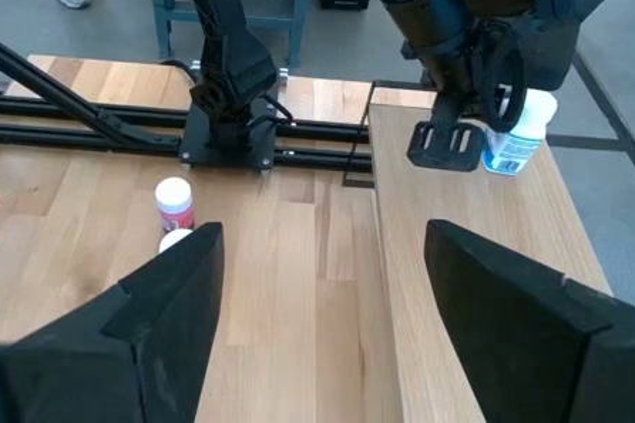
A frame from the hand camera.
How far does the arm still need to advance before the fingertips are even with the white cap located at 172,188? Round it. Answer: approximately 0.37 meters
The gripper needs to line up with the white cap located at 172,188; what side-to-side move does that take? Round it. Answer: left: 0.14 meters
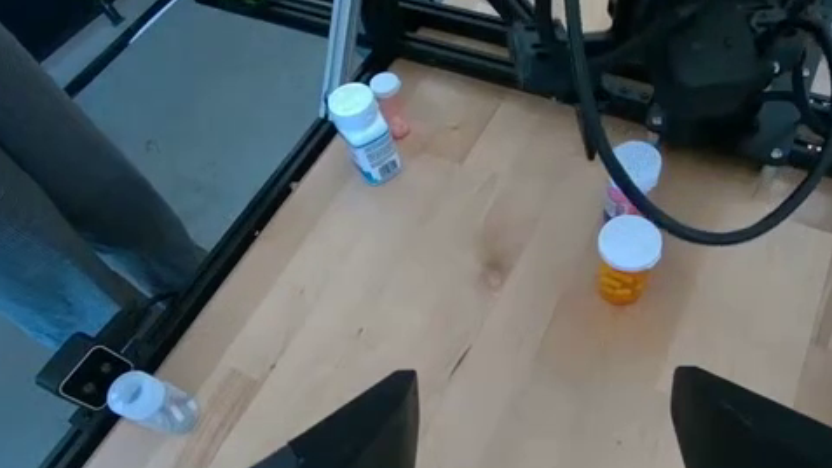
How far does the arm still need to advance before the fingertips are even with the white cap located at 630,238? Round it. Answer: approximately 0.30 meters
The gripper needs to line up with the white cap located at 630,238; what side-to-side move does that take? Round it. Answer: right: 0.08 meters
